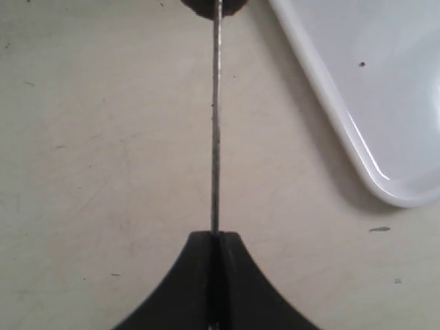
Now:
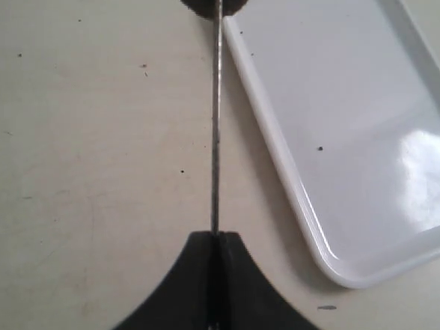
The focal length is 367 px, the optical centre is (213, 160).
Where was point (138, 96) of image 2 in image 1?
[156, 30]
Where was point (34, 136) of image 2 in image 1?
[57, 84]
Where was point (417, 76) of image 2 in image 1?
out of view
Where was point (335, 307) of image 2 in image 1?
[389, 228]
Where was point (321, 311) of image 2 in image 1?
[374, 233]
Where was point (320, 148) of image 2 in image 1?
[362, 63]
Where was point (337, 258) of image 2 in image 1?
[388, 179]
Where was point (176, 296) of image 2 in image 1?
on the gripper
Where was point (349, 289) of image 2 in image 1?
[403, 209]
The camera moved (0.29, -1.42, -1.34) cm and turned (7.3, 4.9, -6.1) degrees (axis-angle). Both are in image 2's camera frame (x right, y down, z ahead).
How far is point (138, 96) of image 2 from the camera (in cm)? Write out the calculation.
In image 1: (156, 30)
Lens distortion: small
With the camera's turn undone = (156, 30) rotated by (-7.3, -4.9, 6.1) degrees = (138, 72)
Disparity in y = 72 − 96 = -24 px
Pixels from centre = 72 − 160 = -88 px
Depth = (focal length × move down − pixels from centre × move ahead) ÷ disparity = (367 × (-1.42) − (-88) × (-1.34)) ÷ (-24) = (-521.14 − 117.92) ÷ (-24) = -639.06 ÷ (-24) = 26.6 cm
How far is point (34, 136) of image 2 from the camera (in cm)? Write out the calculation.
In image 1: (57, 84)
Lens distortion: small
With the camera's turn undone = (57, 84) rotated by (-7.3, -4.9, 6.1) degrees = (29, 112)
Disparity in y = 112 − 136 = -24 px
Pixels from centre = 112 − 160 = -48 px
Depth = (focal length × move down − pixels from centre × move ahead) ÷ disparity = (367 × (-1.42) − (-48) × (-1.34)) ÷ (-24) = (-521.14 − 64.32) ÷ (-24) = -585.46 ÷ (-24) = 24.4 cm
